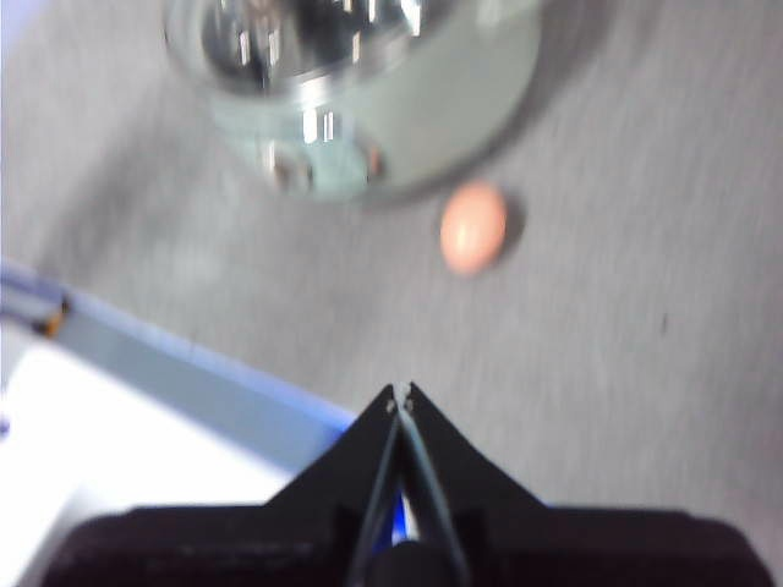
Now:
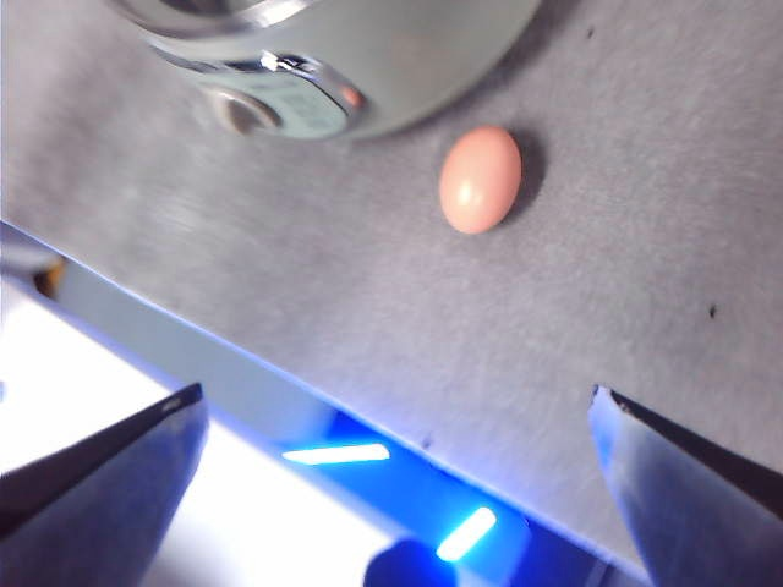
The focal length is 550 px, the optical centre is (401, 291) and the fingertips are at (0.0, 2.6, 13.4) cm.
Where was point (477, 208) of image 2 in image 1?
[472, 251]
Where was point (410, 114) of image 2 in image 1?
[416, 177]
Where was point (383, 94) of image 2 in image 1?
[398, 157]
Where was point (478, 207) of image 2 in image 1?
[472, 250]
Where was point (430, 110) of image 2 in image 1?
[433, 174]
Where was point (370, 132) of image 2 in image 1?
[383, 190]
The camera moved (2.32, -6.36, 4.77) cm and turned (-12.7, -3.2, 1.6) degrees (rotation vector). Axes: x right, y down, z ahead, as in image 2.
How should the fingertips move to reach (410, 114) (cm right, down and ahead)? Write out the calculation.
Match in image 1: (416, 177)
Lens distortion: small
Corrected for the turn = (416, 177) rotated by (12.7, 3.2, -1.6) degrees = (444, 40)
Parallax in y = 40 - 114 = -74 px
Pixels from centre = 40 - 291 = -251 px
Depth = (focal length * move down - pixels from centre * move ahead) / parallax = (550 * (-6.36) - (-251) * 4.77) / (-74) = (-3498 - (-1197.27)) / (-74) = -2300.73 / (-74) = 31.1 cm
Right of the camera = (x - centre x) * depth / focal length = (410 - 401) * 31.1 / 550 = 0.5 cm
Down from the camera = (y - centre y) * depth / focal length = (114 - 291) * 31.1 / 550 = -10.0 cm
Offset = (right, down, depth) - fingertips = (0.5, -10.0, 31.1) - (0.0, 2.6, 13.4) = (0.5, -12.6, 17.7) cm
Between the fingers? no
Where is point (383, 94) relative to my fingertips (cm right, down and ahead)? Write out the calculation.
Match in image 1: (398, 157)
Lens distortion: small
Corrected for the turn = (398, 157) rotated by (12.7, 3.2, -1.6) degrees = (424, 18)
Parallax in y = 18 - 94 = -76 px
Pixels from centre = 18 - 291 = -273 px
Depth = (focal length * move down - pixels from centre * move ahead) / parallax = (550 * (-6.36) - (-273) * 4.77) / (-76) = (-3498 - (-1302.21)) / (-76) = -2195.79 / (-76) = 28.9 cm
Right of the camera = (x - centre x) * depth / focal length = (383 - 401) * 28.9 / 550 = -0.9 cm
Down from the camera = (y - centre y) * depth / focal length = (94 - 291) * 28.9 / 550 = -10.4 cm
Offset = (right, down, depth) - fingertips = (-0.9, -10.4, 28.9) - (0.0, 2.6, 13.4) = (-0.9, -13.0, 15.5) cm
Between the fingers? no
